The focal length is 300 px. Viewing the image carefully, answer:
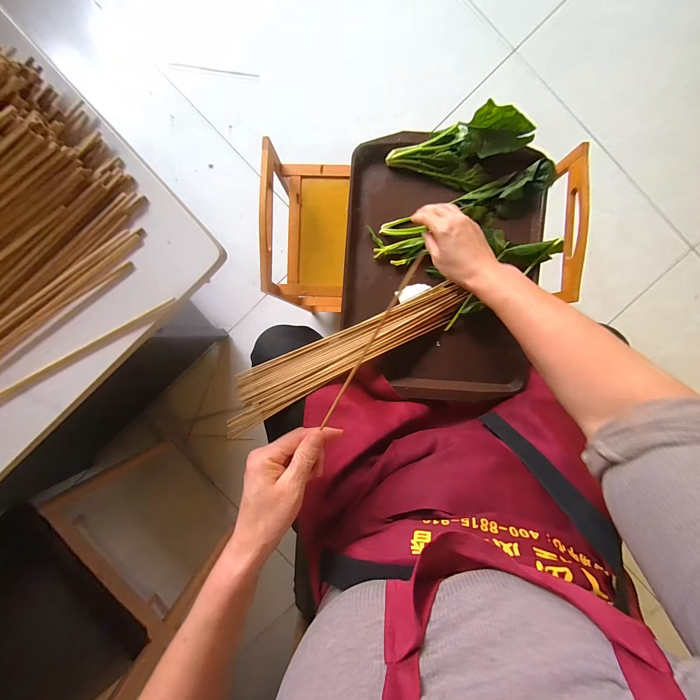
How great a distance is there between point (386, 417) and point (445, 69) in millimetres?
1068

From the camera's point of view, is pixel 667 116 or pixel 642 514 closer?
pixel 642 514

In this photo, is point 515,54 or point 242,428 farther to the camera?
point 515,54

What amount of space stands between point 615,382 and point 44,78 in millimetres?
497

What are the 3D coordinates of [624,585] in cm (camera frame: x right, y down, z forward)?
(25.8, 22.1, 28.5)

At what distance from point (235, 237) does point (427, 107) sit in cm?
72.3

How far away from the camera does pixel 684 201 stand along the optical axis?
899mm

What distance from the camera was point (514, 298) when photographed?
343 mm

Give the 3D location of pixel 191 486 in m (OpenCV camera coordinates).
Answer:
(-0.532, 0.460, 1.022)

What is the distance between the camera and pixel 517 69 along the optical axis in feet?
2.97

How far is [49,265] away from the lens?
0.22 m

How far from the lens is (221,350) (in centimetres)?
96.1

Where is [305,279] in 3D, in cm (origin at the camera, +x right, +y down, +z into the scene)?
(-7.8, -12.3, 53.3)

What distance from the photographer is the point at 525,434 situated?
0.45m

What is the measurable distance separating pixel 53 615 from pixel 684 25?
7.499ft

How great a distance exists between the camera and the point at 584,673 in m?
0.16

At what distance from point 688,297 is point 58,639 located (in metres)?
1.92

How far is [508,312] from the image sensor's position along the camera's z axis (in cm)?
34.9

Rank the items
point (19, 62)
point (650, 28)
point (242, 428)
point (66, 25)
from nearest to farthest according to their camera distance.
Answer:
point (19, 62) < point (242, 428) < point (650, 28) < point (66, 25)

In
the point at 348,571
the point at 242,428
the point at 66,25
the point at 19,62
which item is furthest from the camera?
the point at 66,25

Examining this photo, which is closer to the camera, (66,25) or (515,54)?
(515,54)

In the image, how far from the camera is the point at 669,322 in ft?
3.04

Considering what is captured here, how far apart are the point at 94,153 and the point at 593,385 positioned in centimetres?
44.6
